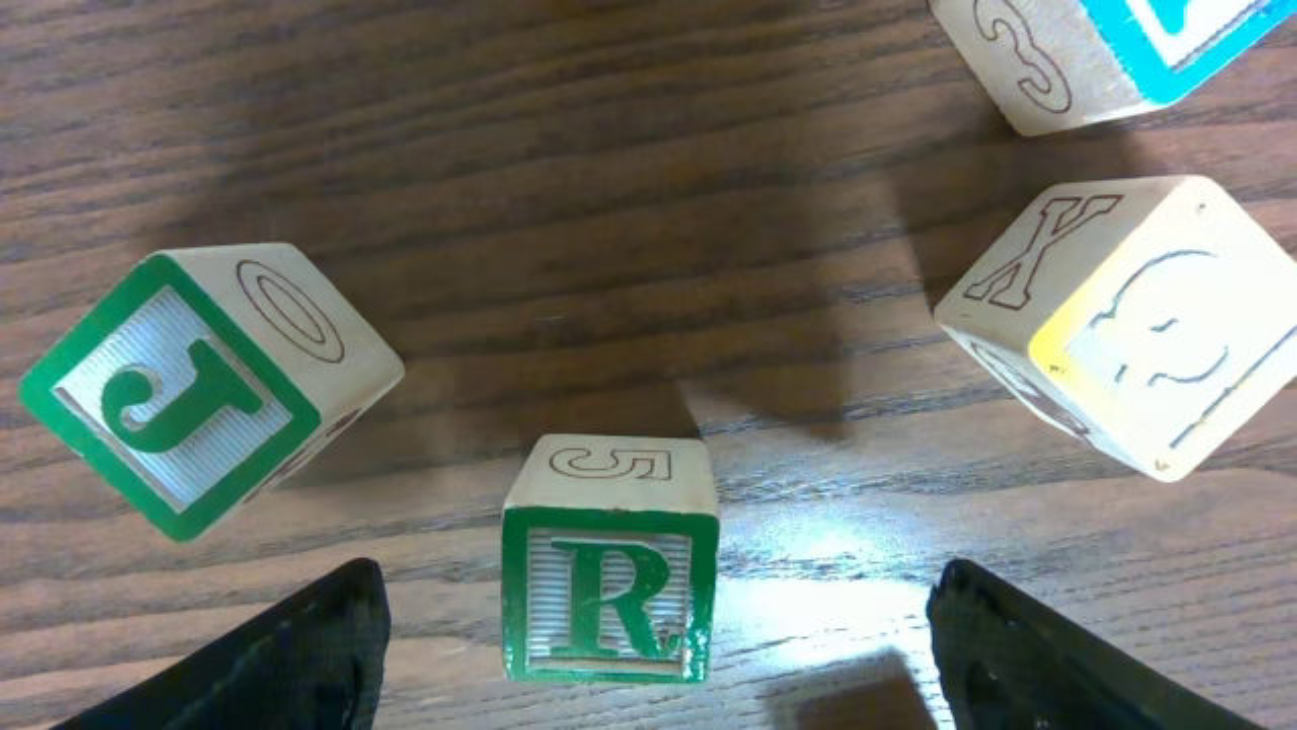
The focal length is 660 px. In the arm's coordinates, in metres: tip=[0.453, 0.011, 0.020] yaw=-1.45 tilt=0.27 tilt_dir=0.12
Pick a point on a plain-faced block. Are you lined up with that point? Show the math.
Plain-faced block: at (1123, 305)
Spot straight below the gripper: (646, 598)
Error right in the image ≈ 0.060 m
Error up in the image ≈ 0.043 m
Image right, in the arm's axes = (cos(yaw), sin(yaw)) = (cos(-1.45), sin(-1.45)) = (0.121, -0.993)
Image up, in the arm's axes = (-sin(yaw), cos(yaw)) = (0.993, 0.121)
Move = error right × image right + error up × image up = 0.060 × (0.121, -0.993) + 0.043 × (0.993, 0.121) = (0.050, -0.054) m
New position = tip + move = (0.453, 0.011) + (0.050, -0.054) = (0.503, -0.043) m
Distance to move = √(0.050² + (-0.054)²) = 0.074 m
Lined up (within 0.02 m)? 0.074 ≥ 0.02, so no
